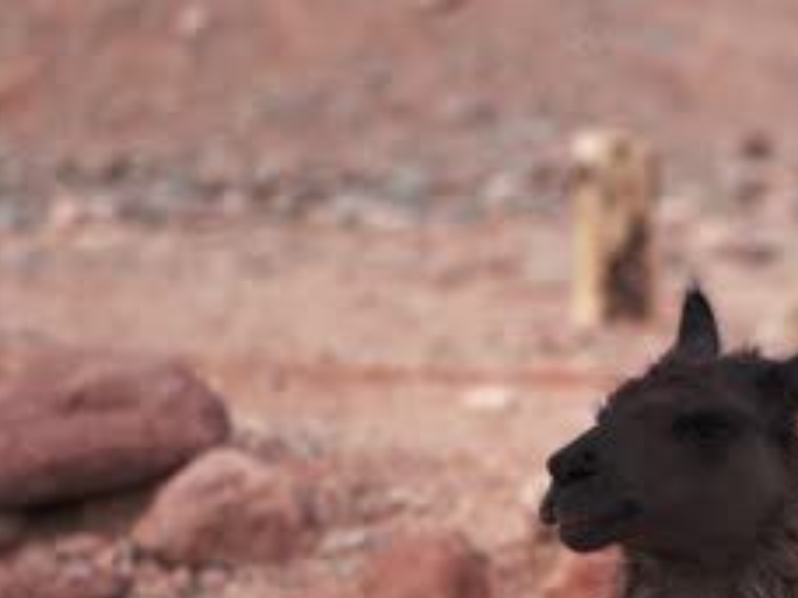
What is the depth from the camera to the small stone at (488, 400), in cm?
1403.9
